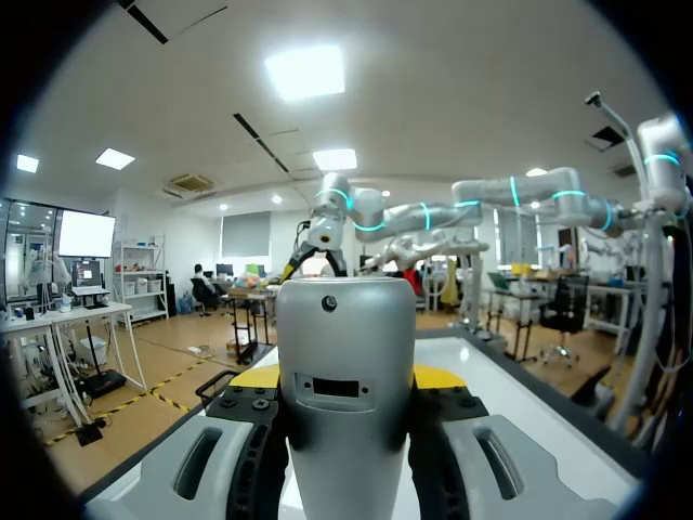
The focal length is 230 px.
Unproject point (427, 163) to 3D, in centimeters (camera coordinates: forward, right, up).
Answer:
(330.0, 121.6, 170.2)

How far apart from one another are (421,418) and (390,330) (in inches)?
1.37

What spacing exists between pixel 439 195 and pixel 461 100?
2989 millimetres

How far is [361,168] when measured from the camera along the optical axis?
11.857ft

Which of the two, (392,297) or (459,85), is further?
(459,85)

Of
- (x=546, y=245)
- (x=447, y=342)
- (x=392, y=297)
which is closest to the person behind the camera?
(x=392, y=297)

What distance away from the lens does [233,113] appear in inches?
69.23

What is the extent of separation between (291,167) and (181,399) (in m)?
3.498

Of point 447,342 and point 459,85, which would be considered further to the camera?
point 459,85

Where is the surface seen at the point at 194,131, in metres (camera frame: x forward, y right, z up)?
(1.854, -1.844, 1.600)

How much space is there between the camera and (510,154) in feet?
8.328

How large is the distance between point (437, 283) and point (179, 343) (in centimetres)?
465.0

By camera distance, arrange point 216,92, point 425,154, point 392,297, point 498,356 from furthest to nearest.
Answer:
point 425,154 > point 216,92 > point 498,356 > point 392,297

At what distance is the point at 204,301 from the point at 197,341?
6.750 ft

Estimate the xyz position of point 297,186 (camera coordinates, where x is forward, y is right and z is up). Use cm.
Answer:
(413.3, -105.1, 156.2)

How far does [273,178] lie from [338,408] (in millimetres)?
4337

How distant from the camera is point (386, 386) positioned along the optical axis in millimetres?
69

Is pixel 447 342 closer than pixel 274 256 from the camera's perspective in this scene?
Yes

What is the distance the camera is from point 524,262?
3.797 meters

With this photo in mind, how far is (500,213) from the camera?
4013mm

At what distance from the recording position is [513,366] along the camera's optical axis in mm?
415

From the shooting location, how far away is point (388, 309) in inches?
2.81

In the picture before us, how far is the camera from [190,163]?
2551mm
